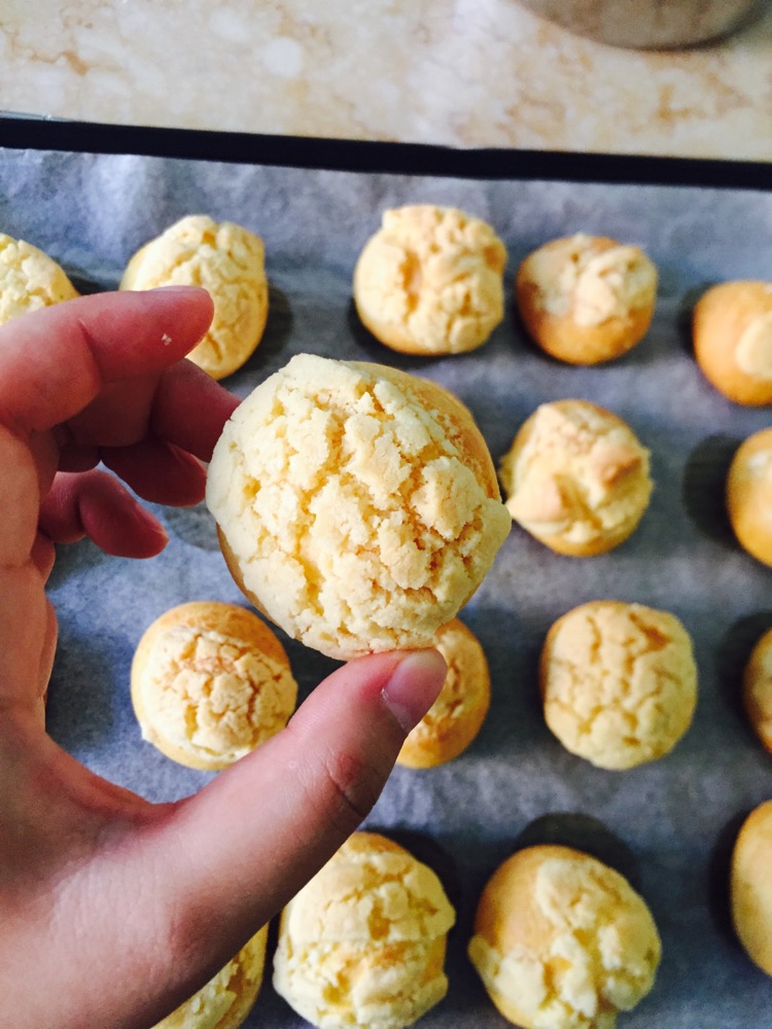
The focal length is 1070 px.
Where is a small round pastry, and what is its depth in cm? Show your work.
Pixel: (355, 504)
Endpoints: (262, 383), (444, 622)
Span in pixels = sqrt((444 - 262)^2 + (622 - 383)^2) = 300 px
Actual span ≈ 4.8 cm
Distance from the camera = focal length * actual span / span in pixels = 1070 * 4.8 / 300 = 17.1 cm
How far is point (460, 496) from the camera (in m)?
0.169
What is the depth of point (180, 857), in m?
0.160
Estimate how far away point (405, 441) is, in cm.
16.8
